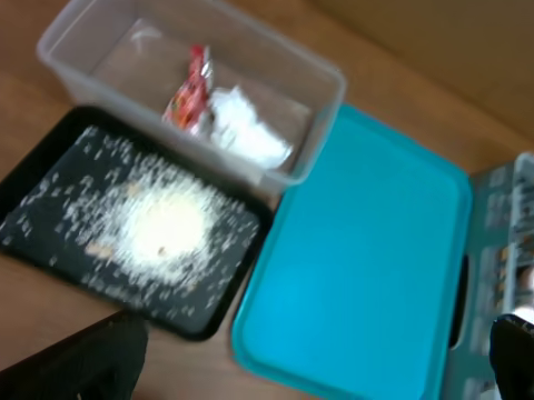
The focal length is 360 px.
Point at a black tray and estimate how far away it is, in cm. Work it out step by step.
Position in the image: (194, 327)
Edge pixels: (18, 164), (240, 282)
Span in the image = √((240 - 18)² + (282 - 164)²) = 251 px
True span ≈ 27.9 cm
Depth = focal length × true span / span in the image = 360 × 27.9 / 251 = 40.0 cm
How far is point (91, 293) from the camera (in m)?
0.398
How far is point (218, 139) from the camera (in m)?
0.469
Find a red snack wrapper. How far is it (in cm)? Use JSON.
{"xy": [187, 109], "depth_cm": 48.0}
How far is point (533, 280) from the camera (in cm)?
55.0
